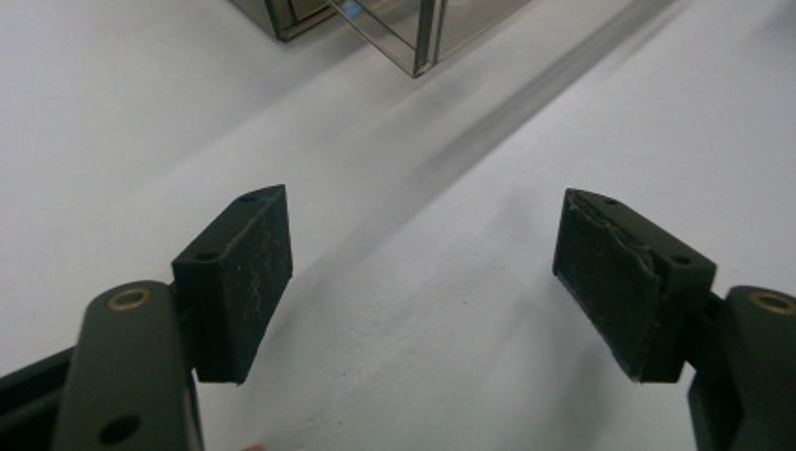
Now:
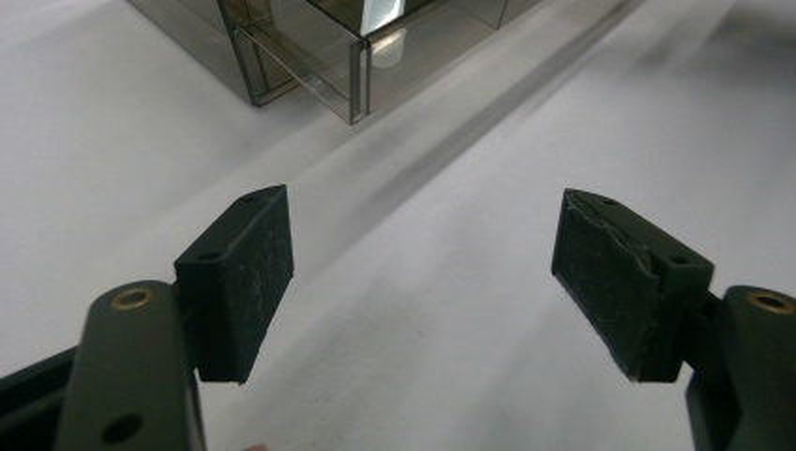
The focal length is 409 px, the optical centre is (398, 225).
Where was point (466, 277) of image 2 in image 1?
[530, 249]
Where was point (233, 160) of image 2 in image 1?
[254, 104]
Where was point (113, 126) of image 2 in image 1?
[124, 65]
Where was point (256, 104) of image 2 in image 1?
[281, 38]
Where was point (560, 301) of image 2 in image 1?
hidden
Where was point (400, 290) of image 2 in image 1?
[447, 262]
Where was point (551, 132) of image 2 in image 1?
[640, 73]
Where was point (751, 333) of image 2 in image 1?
on the gripper
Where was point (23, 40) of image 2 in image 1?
out of view
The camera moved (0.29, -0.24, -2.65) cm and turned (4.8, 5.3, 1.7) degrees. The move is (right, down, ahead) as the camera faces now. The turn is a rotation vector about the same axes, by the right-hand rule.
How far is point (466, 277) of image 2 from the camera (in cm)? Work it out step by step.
Same point in image 1: (530, 249)
Lens distortion: small
With the camera's turn undone = (530, 249) rotated by (-4.8, -5.3, -1.7) degrees = (491, 279)
Disparity in x = 491 - 466 = 25 px
Pixels from centre = 491 - 398 = 93 px
Depth = (focal length * move right - pixels from centre * move ahead) / disparity = (409 * 0.29 - 93 * (-2.65)) / 25 = (118.61 - (-246.45)) / 25 = 365.06 / 25 = 14.6 cm
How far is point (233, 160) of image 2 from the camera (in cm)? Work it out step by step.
Same point in image 1: (254, 104)
Lens distortion: small
With the camera's turn undone = (254, 104) rotated by (-4.8, -5.3, -1.7) degrees = (210, 142)
Disparity in x = 210 - 233 = -23 px
Pixels from centre = 210 - 398 = -188 px
Depth = (focal length * move right - pixels from centre * move ahead) / disparity = (409 * 0.29 - (-188) * (-2.65)) / (-23) = (118.61 - 498.2) / (-23) = -379.59 / (-23) = 16.5 cm
